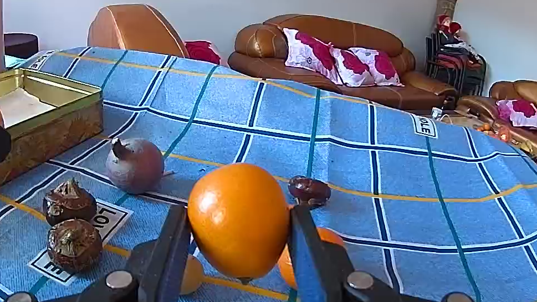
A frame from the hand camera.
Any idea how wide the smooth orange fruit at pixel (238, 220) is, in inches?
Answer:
1.3 in
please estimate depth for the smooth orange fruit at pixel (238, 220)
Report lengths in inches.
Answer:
4.0 in
